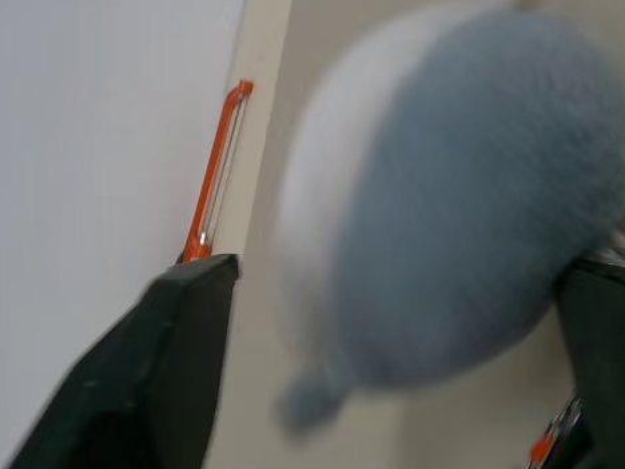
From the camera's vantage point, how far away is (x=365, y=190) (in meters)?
0.091

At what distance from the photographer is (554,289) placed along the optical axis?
91 mm

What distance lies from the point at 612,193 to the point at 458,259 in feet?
0.097

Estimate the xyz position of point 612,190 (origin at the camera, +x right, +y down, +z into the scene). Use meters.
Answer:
(0.052, -0.008, 0.087)

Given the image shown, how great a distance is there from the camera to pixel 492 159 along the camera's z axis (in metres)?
0.085

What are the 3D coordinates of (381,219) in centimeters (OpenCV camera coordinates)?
(1.2, -0.3, 9.0)

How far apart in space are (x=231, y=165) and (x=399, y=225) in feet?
1.453

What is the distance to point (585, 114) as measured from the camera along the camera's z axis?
0.085m

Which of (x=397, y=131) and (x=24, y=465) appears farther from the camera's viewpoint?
(x=397, y=131)

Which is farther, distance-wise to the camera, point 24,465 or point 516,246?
point 516,246

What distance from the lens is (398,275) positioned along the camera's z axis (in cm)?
9.0

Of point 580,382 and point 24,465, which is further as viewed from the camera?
point 580,382

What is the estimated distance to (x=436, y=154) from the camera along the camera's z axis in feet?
0.284

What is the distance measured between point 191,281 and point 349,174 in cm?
3.3

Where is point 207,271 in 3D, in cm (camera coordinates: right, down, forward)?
(-1.8, 0.6, 9.2)

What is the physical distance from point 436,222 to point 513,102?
0.077 feet

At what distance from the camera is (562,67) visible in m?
0.087

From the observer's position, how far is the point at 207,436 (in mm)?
85

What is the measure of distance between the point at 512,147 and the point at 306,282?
0.145ft

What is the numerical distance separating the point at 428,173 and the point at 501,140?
0.043ft

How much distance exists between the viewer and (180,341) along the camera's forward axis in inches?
2.92
